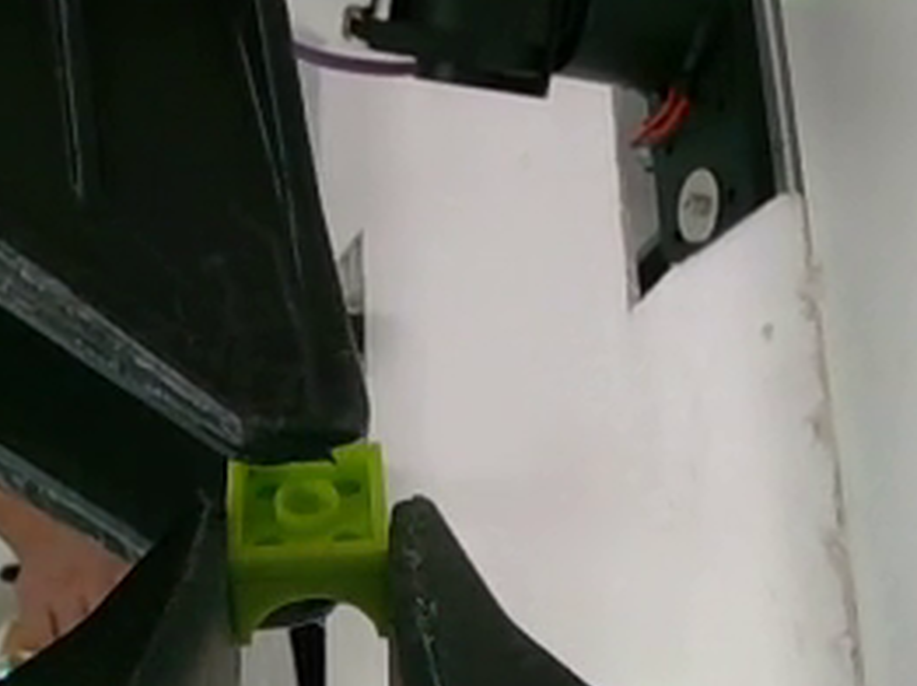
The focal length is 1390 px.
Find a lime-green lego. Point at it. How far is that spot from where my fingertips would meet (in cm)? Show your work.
Where the fingertips would meet: at (318, 529), depth ≈ 14.9 cm
Lime-green lego: at (309, 523), depth ≈ 13.5 cm
Ahead = object depth − fingertip depth = 13.5 − 14.9 = -1.4 cm
Right of the fingertips ≈ 0.0 cm
Down from the fingertips ≈ -0.2 cm
Distance = √(ahead² + right² + down²) = √((-1.4)² + 0.0² + (-0.2)²) = 1.4 cm
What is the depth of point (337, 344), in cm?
13.7
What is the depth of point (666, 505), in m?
0.574
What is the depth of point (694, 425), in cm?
55.8
